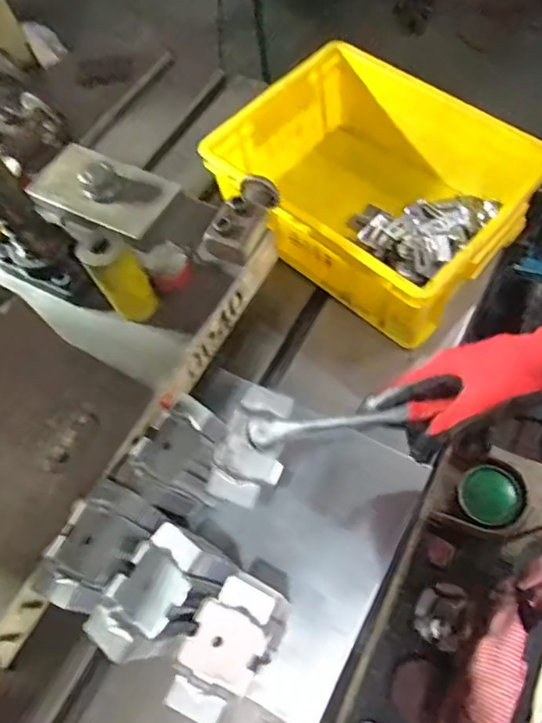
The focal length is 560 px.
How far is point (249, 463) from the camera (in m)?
0.438
